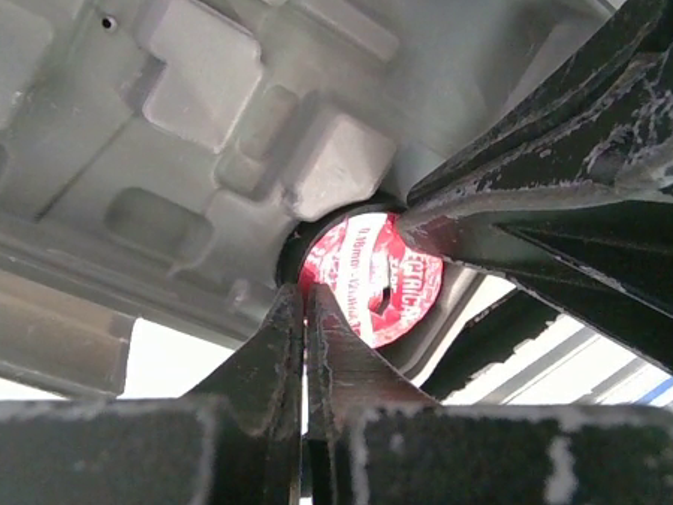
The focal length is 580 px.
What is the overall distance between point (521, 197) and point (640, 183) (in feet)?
0.10

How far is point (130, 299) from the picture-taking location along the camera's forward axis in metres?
0.13

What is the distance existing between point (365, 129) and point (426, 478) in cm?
11.7

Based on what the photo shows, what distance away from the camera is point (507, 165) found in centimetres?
10.9

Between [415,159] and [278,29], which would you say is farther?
[415,159]

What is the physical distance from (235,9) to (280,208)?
49 millimetres

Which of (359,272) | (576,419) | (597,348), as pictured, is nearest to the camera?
(576,419)

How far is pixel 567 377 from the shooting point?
0.22m

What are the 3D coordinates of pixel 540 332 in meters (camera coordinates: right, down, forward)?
(0.071, 0.028, 0.207)

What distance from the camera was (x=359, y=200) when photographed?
0.487 ft

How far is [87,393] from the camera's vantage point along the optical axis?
12.1cm

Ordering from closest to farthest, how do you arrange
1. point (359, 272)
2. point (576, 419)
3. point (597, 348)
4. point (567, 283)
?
point (576, 419) < point (567, 283) < point (359, 272) < point (597, 348)

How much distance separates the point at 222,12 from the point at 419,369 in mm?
107

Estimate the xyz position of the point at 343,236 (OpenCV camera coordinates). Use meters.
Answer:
(0.002, -0.004, 0.148)

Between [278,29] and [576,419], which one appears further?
[278,29]

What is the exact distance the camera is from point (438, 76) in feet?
0.50

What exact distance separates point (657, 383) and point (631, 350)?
134 mm

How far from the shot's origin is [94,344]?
0.13m

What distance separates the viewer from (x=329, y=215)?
0.482 feet

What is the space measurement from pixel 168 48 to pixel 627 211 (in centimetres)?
9.3

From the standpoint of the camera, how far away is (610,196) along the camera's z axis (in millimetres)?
77

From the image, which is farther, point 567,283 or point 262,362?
point 567,283

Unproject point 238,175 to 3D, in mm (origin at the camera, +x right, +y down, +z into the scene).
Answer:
(-24, -19, 144)
